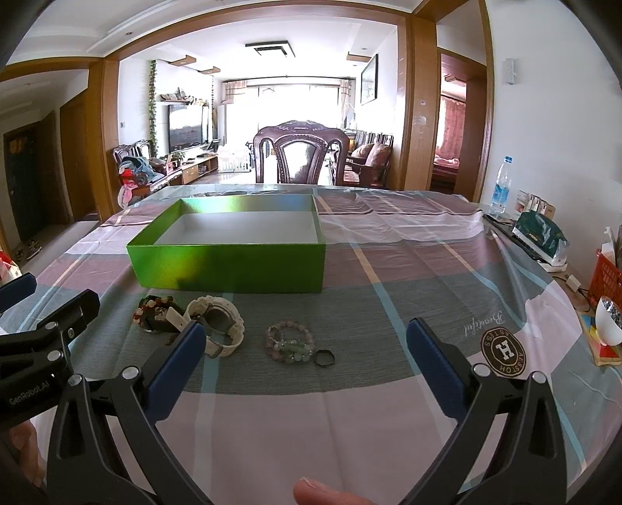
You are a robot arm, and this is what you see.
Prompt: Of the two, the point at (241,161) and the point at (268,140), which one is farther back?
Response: The point at (241,161).

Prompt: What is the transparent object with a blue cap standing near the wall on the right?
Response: A water bottle

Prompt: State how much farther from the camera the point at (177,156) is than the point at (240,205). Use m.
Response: 2.913m.

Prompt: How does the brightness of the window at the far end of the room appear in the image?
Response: The window appears very bright and overexposed.

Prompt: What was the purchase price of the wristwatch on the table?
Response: Cannot be determined from the photo

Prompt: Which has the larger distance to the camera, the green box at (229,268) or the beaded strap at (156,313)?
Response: The green box.

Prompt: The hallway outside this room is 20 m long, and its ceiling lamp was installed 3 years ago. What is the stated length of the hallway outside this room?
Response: The hallway is stated to be 20 m long.

